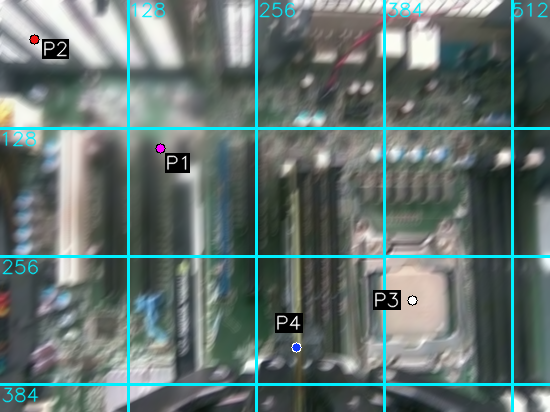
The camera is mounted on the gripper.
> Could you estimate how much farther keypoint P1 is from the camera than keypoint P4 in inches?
3.0 inches
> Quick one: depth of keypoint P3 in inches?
8.2 inches
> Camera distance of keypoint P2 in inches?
6.6 inches
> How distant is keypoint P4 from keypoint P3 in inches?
4.2 inches
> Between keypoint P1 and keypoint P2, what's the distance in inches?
3.1 inches
